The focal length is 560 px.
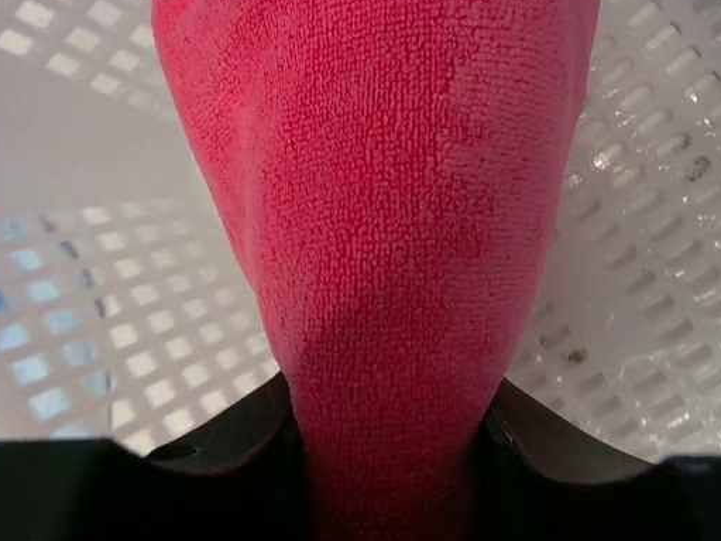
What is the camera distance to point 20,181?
0.169 m

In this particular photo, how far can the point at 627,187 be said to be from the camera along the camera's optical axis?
173 millimetres

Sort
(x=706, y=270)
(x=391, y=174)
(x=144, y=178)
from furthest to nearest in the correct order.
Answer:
(x=144, y=178) > (x=706, y=270) > (x=391, y=174)

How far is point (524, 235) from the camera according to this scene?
0.278 feet

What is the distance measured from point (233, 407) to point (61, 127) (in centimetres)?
12.7

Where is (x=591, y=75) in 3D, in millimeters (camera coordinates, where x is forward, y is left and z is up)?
(174, -74, 63)

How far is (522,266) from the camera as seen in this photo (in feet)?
0.283

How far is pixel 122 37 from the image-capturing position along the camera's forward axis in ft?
0.585

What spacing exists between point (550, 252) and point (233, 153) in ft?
0.408

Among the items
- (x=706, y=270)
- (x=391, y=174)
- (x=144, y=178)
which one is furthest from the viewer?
(x=144, y=178)

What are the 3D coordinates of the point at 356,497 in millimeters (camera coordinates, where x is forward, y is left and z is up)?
(86, 1, -36)

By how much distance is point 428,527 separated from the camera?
0.088 m

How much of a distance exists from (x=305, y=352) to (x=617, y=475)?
0.045m

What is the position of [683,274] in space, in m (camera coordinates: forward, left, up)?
(0.169, -0.103, -0.001)

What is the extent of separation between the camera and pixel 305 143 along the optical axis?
3.13 inches

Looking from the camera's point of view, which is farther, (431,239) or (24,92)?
(24,92)

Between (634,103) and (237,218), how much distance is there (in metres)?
0.136

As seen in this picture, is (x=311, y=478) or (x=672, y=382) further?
(x=672, y=382)

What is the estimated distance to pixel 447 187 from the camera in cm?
7.7

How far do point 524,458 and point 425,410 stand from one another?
0.052ft

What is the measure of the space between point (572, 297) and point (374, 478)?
12.2cm

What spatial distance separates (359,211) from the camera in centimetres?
7.7

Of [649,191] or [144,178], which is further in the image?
[144,178]
